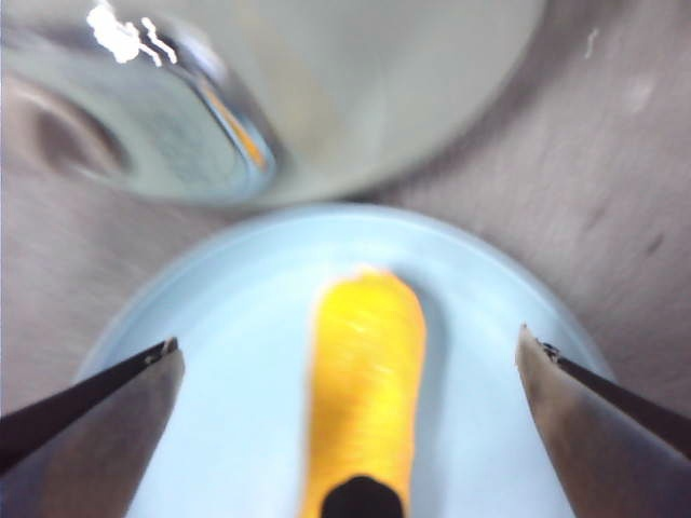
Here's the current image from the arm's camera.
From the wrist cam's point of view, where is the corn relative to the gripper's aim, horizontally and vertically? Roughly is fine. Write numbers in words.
four millimetres to the right; twenty-seven millimetres down
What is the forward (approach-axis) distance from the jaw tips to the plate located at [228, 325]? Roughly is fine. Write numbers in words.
seventy millimetres
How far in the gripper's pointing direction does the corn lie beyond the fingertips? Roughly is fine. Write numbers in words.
twenty-seven millimetres
